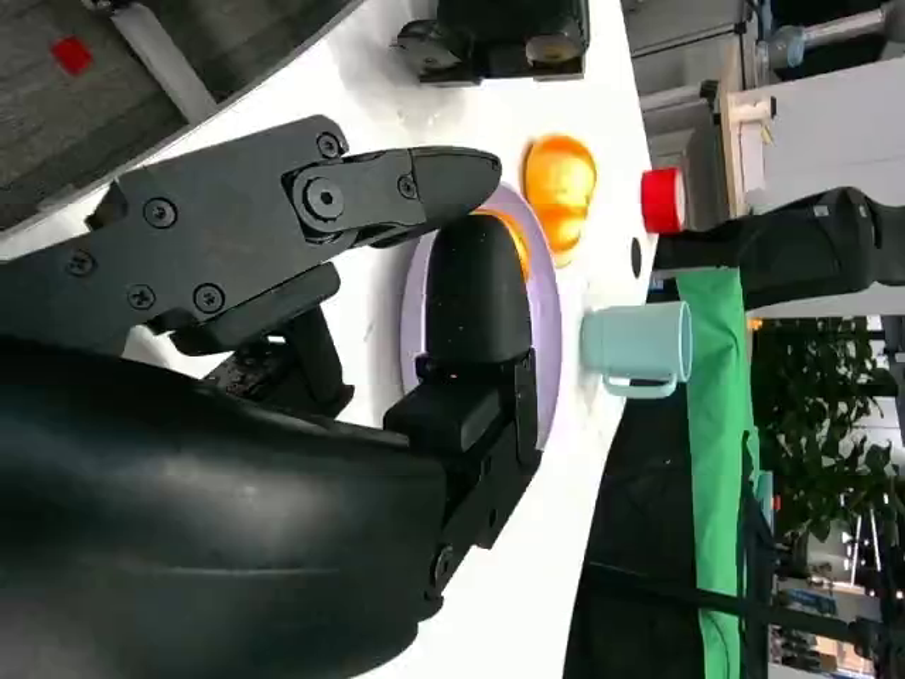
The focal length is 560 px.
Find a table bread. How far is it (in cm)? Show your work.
Pixel: (559, 176)
Edges: (559, 135), (559, 266)
Apparent size = 266 - 135 = 131 px
Actual size ≈ 10.3 cm
Distance = focal length × actual size / apparent size = 560 × 10.3 / 131 = 44.0 cm
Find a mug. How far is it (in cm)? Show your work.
Pixel: (637, 347)
Edges: (580, 350), (692, 350)
Apparent size = 692 - 580 = 112 px
Actual size ≈ 11.1 cm
Distance = focal length × actual size / apparent size = 560 × 11.1 / 112 = 55.5 cm
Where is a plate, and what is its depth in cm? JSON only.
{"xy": [550, 384], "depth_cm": 40.7}
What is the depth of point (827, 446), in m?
3.868
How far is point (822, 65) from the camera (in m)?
1.932
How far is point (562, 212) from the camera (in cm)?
42.6
